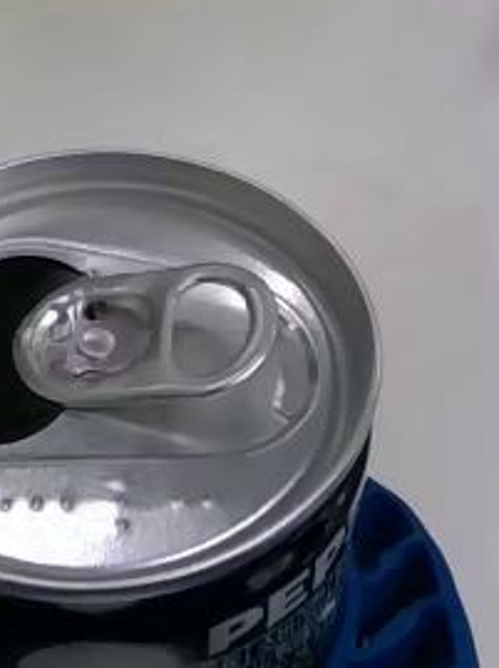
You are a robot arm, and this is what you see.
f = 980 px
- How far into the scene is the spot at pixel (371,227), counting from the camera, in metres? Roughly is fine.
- 0.43 m.
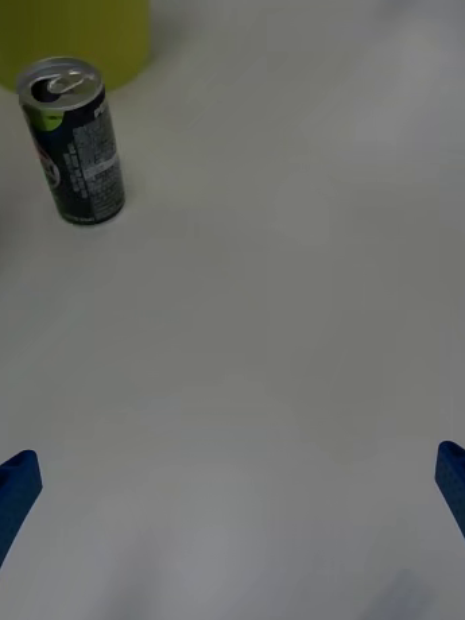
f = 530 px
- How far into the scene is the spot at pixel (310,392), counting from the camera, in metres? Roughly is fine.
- 0.33 m.
